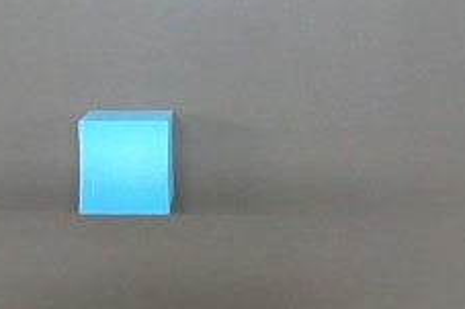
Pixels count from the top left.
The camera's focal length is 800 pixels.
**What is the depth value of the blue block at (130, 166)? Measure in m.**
Roughly 0.503m from the viewpoint.

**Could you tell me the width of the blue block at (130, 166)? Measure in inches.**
It's about 2.4in across.

